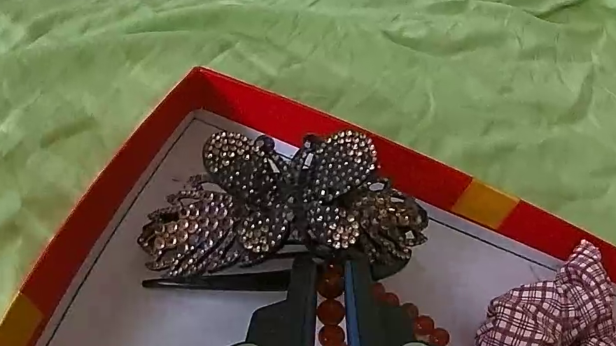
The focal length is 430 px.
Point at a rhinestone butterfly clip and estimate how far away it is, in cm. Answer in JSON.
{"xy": [258, 200], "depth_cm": 12.0}
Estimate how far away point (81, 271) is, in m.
0.130
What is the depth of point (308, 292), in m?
0.101
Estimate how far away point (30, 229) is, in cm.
13.3
